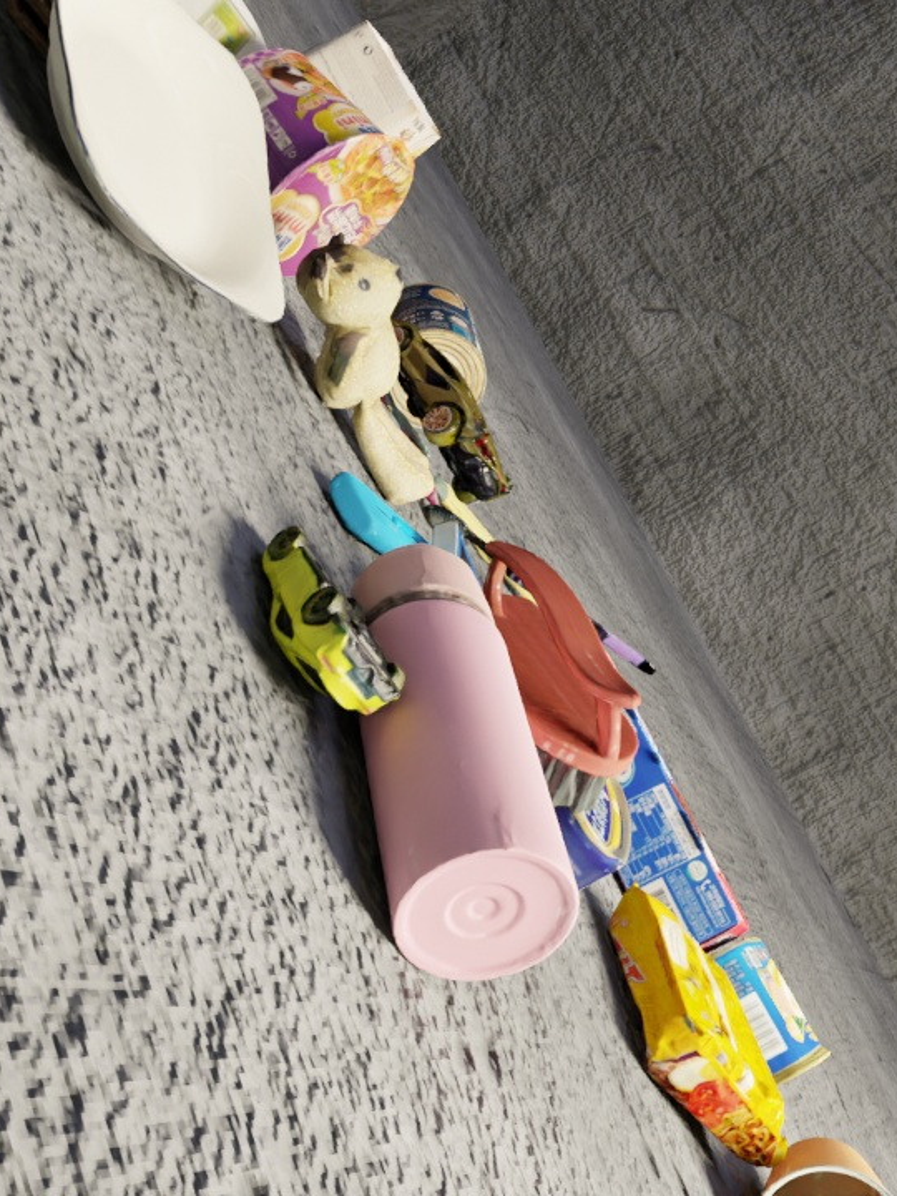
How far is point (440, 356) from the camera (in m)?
1.057
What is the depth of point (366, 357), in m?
0.839
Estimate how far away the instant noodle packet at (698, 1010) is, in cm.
80.0
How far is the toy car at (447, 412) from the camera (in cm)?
96.4
